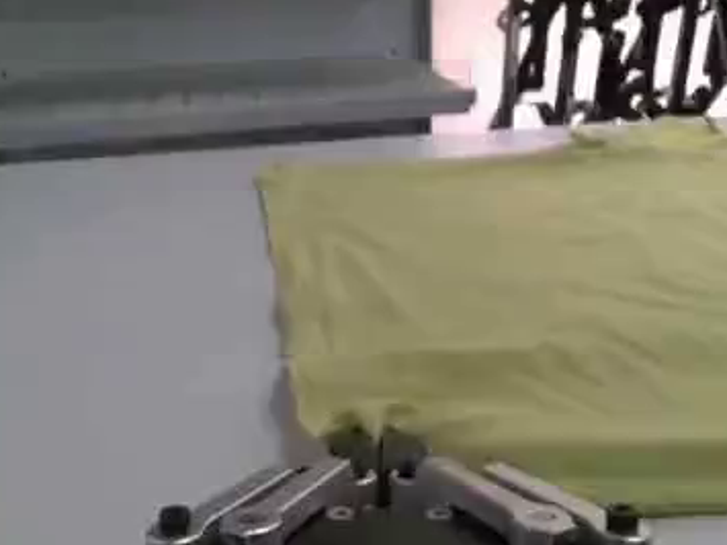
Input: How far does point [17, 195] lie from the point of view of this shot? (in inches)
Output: 20.4 in
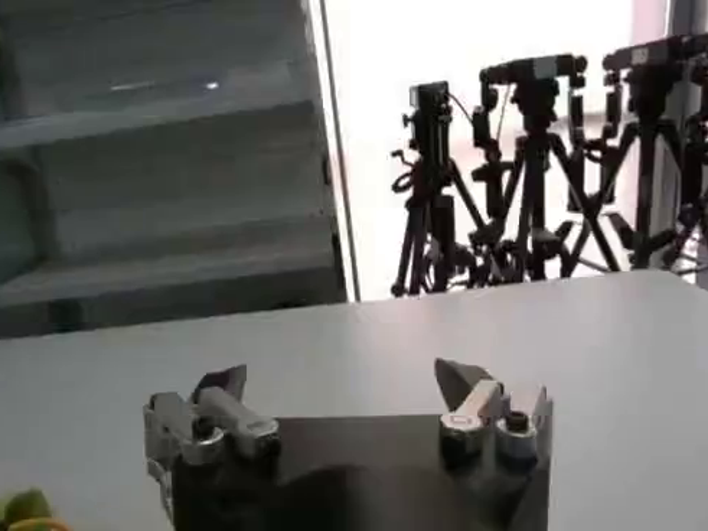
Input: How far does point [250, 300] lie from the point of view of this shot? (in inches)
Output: 57.7 in
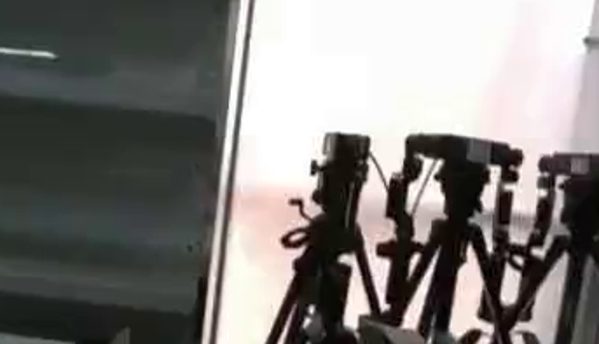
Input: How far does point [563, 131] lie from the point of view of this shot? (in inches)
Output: 67.6 in
